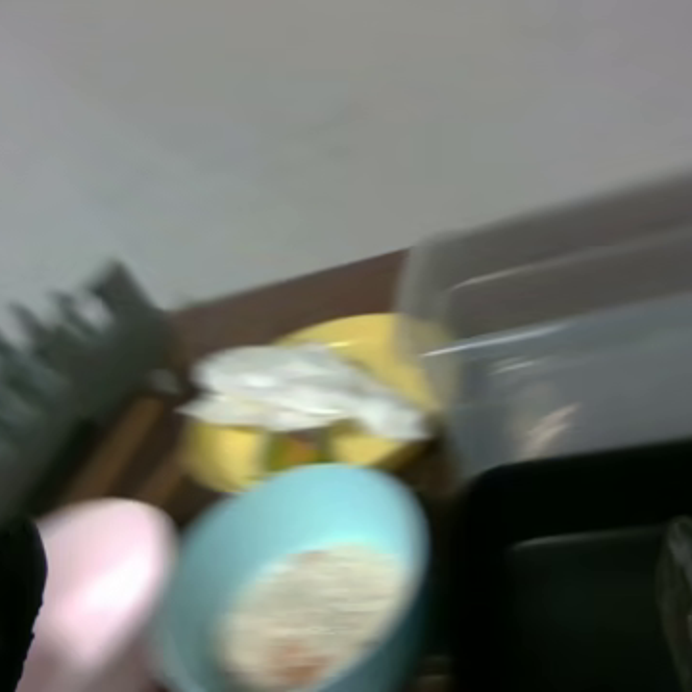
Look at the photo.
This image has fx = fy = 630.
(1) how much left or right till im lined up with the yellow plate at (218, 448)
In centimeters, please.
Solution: Left by 8.4 cm.
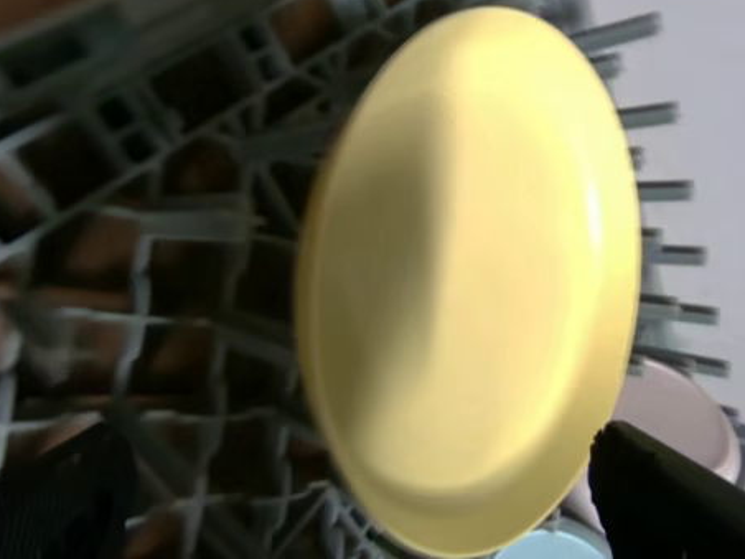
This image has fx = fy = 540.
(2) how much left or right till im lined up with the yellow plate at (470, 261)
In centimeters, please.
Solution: Right by 4.5 cm.
